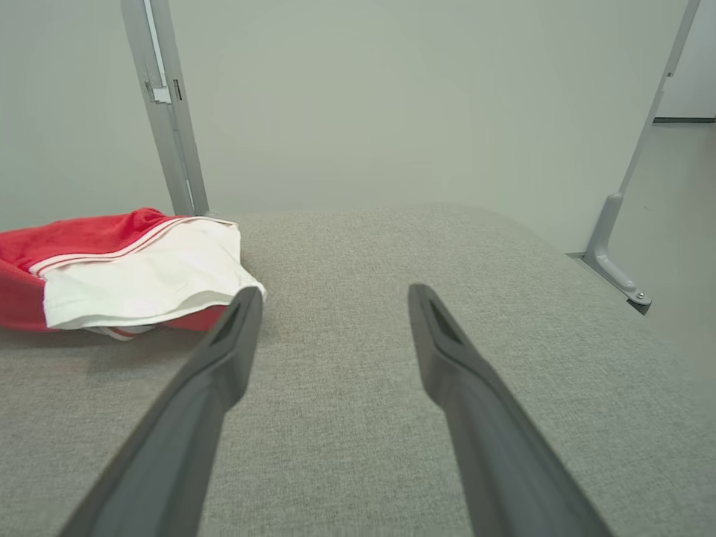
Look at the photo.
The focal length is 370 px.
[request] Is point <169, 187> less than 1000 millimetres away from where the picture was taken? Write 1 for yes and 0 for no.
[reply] 1
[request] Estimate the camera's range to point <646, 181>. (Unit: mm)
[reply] 2158
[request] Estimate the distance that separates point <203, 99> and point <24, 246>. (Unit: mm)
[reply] 518
